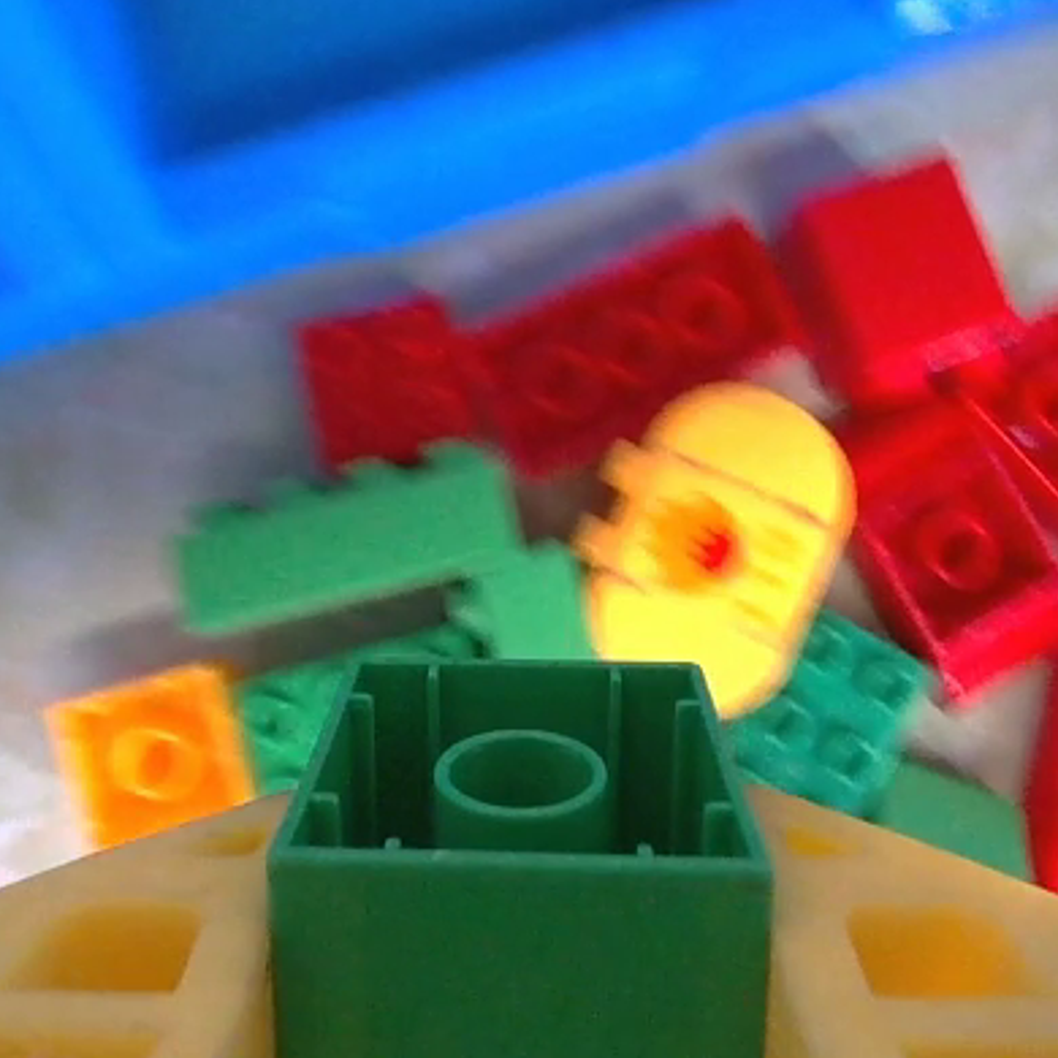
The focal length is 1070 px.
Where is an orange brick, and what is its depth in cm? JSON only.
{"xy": [153, 747], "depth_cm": 20.8}
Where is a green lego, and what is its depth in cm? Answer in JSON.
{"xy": [524, 893], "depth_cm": 6.6}
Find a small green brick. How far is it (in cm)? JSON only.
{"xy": [929, 807], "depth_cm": 21.1}
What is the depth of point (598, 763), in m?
0.09
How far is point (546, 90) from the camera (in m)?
0.18
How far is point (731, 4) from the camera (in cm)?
18.4
